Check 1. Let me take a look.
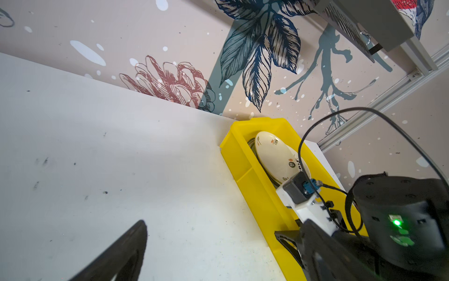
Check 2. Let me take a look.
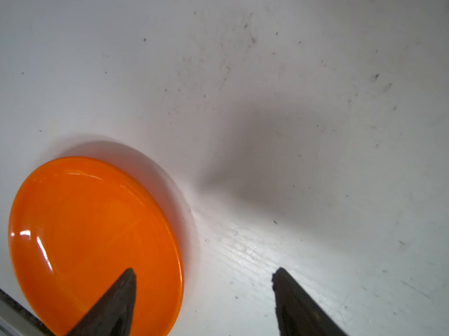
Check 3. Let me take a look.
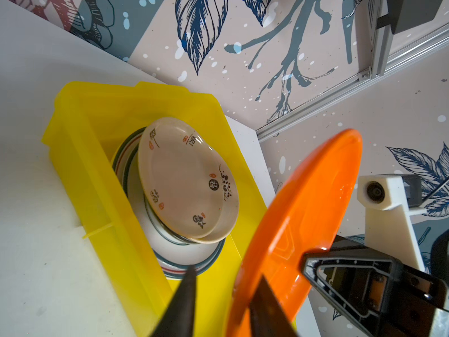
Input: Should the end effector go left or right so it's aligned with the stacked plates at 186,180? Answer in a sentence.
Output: The stacked plates at 186,180 are positioned to the gripper's left.
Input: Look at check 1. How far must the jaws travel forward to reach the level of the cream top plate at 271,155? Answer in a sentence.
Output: Ignoring sideways offset, the cream top plate at 271,155 is ahead of the fingertips along the gripper's axis by 284 mm.
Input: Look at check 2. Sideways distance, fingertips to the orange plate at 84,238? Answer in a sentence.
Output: Lining my fingers up with the orange plate at 84,238 takes a sideways move of 96 mm to the left.
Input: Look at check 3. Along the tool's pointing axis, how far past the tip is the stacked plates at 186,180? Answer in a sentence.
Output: Along where the gripper points, the separation between its tips and the stacked plates at 186,180 is 167 mm.
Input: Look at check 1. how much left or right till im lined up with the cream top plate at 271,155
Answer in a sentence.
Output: The horizontal offset in the image from the tool tip to the cream top plate at 271,155 is 130 mm to the right.
